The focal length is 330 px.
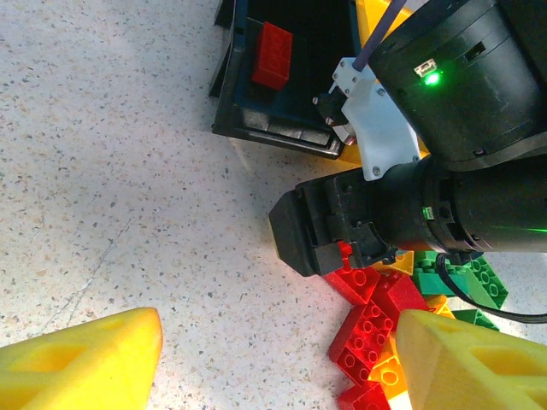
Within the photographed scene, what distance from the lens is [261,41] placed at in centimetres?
32.7

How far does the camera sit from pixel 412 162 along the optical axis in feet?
0.662

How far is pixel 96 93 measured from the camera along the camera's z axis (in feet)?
0.864

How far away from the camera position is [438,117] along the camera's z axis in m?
0.130

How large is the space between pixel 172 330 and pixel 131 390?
0.164 m

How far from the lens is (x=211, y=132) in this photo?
296 mm

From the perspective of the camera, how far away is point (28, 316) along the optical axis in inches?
7.84

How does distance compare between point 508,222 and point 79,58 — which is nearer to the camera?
point 508,222

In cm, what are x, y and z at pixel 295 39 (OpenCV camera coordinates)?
(2.5, -18.8, 37.8)

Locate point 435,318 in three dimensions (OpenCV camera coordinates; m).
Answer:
(0.040, 0.028, 0.081)

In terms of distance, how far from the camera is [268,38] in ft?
1.085

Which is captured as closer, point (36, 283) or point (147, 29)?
point (36, 283)

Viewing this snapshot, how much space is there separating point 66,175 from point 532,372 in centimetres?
26.6

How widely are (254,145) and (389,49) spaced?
19.3 centimetres

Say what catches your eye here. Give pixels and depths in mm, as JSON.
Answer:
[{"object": "red bricks", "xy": [376, 325], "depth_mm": 282}, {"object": "black bin", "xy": [256, 128], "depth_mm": 277}]

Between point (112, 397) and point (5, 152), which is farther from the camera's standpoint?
point (5, 152)

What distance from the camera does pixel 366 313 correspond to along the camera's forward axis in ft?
0.921

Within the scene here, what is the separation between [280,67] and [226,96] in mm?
99
